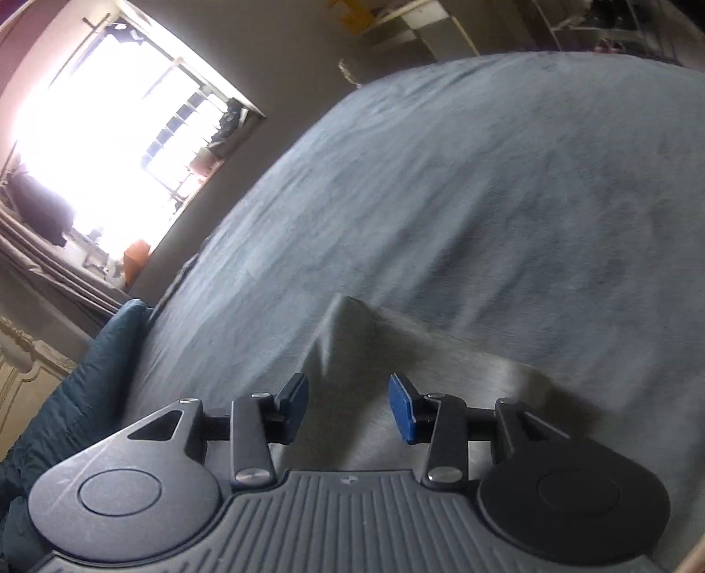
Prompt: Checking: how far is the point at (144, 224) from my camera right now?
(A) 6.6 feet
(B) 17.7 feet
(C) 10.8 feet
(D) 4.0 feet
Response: A

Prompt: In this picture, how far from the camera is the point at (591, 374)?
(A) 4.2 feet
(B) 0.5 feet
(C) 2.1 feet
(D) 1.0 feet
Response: B

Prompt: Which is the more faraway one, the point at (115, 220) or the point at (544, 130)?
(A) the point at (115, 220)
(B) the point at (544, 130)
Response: A

